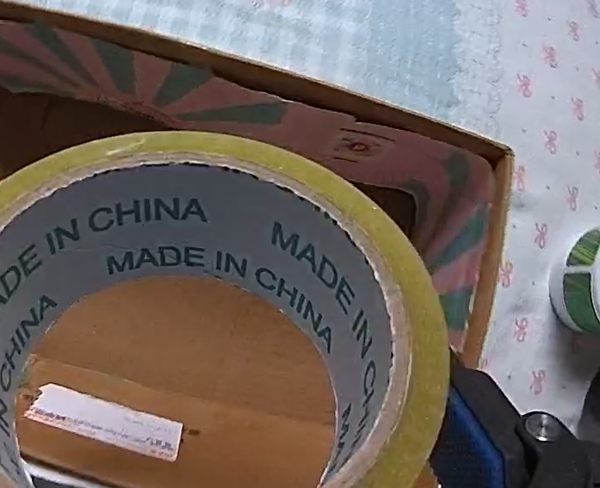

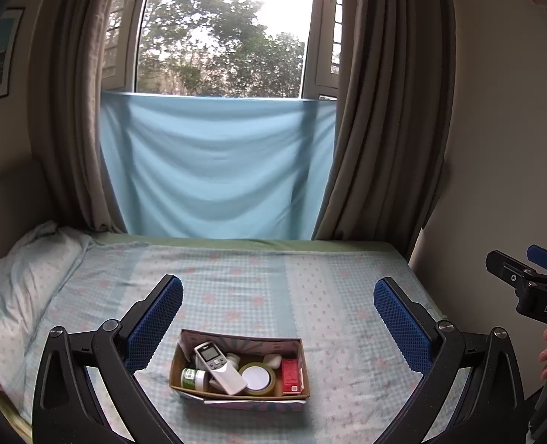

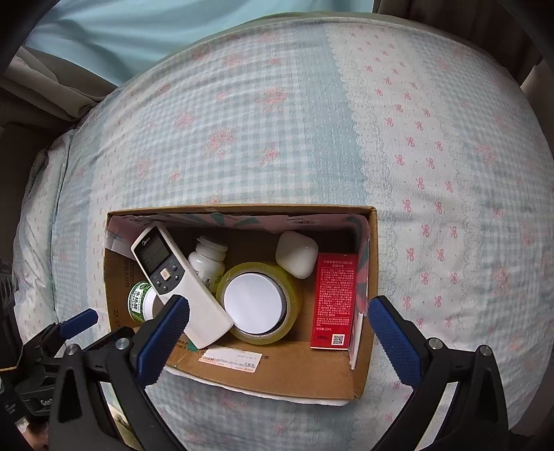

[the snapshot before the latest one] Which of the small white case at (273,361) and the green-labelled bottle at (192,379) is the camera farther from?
the small white case

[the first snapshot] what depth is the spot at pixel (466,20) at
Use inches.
12.5 inches

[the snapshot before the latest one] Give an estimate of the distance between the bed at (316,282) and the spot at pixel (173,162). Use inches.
33.4 inches

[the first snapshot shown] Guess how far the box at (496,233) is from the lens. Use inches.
8.0 inches

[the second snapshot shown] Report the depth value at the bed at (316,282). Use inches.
32.8 inches

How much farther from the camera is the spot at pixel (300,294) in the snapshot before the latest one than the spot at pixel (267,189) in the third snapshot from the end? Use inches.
26.7 inches

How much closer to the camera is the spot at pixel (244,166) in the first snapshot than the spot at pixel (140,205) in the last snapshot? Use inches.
8.7 inches

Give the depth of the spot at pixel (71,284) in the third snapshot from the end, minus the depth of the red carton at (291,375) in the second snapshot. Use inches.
-14.0 inches

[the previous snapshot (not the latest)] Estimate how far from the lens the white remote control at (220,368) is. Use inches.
18.1 inches

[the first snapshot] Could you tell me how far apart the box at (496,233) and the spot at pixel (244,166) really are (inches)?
5.4 inches

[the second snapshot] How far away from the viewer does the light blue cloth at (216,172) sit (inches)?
41.1 inches

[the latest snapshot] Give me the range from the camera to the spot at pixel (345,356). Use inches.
7.6 inches

